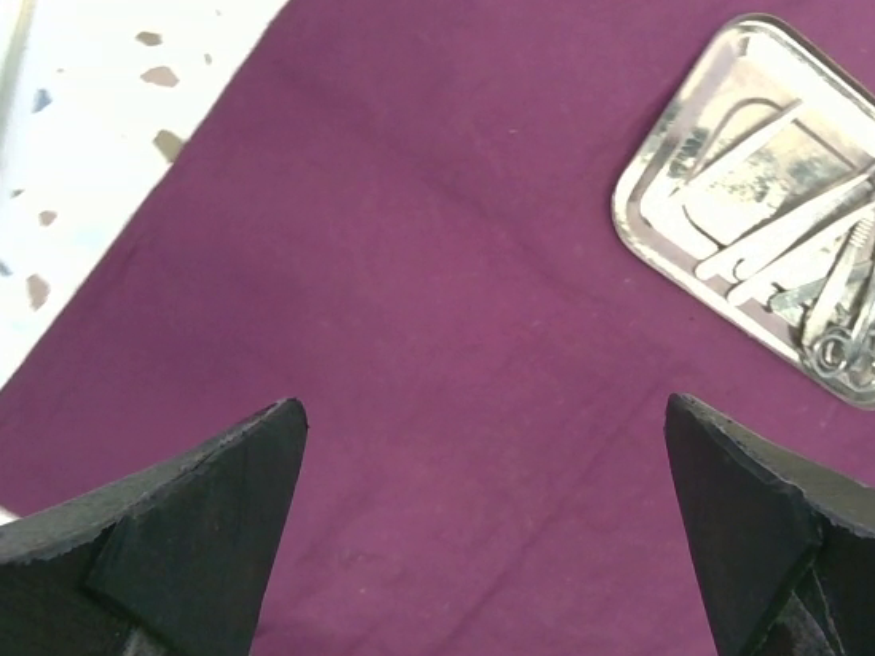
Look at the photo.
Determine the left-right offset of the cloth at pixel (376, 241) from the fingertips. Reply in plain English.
That's 7.5 cm to the left.
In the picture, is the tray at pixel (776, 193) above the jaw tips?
Yes.
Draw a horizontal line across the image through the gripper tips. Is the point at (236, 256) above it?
Yes.
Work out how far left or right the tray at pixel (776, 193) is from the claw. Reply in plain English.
Close to 17.2 cm to the right.
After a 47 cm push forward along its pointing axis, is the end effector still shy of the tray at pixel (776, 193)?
No.
